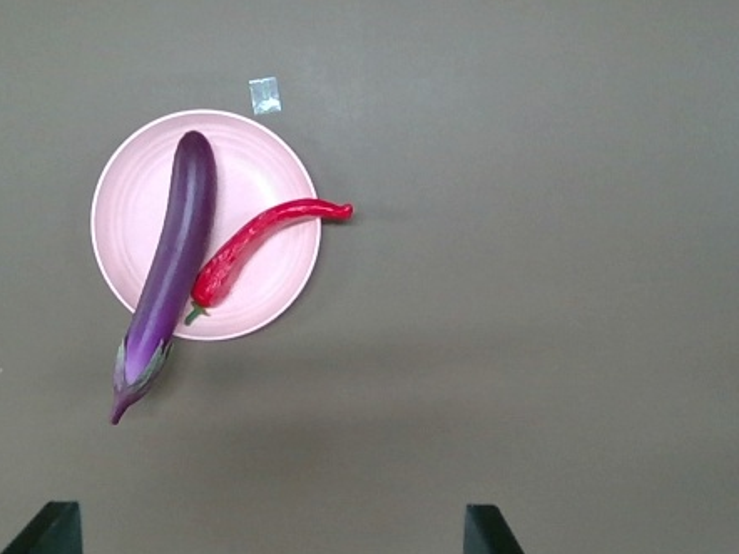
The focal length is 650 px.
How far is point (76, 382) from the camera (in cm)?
59.4
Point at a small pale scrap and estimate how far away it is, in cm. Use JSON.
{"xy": [265, 89], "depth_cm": 56.3}
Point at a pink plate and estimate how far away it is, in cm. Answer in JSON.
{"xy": [261, 173], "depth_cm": 56.5}
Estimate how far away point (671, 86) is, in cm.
56.0
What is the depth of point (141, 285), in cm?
56.7
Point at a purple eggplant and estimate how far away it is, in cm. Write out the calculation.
Location: (179, 258)
Endpoints: (133, 402), (208, 143)
Apparent span = √((208 - 133)² + (402 - 143)²) = 270 px
Real span ≈ 22.3 cm
Distance from the camera = focal length · real span / apparent span = 650 · 22.3 / 270 = 53.7 cm
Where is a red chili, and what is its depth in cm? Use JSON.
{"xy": [216, 278], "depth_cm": 55.2}
